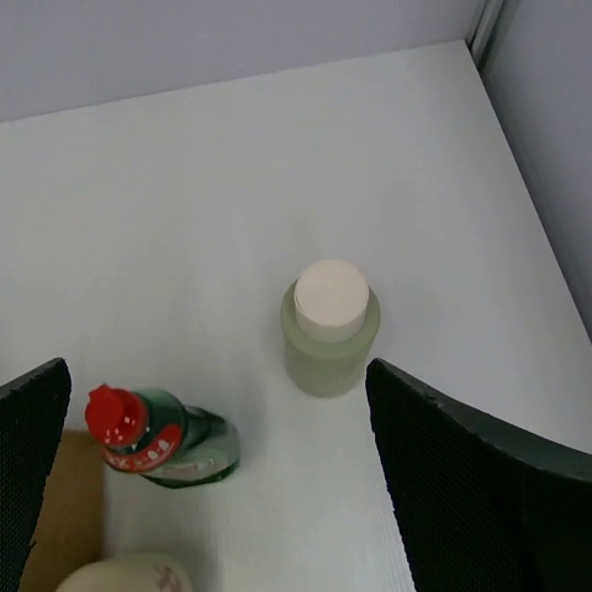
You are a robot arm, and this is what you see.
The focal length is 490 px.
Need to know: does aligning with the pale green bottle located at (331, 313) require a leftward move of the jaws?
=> Nope
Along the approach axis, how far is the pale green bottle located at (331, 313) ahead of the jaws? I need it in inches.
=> Close to 4.3 in.
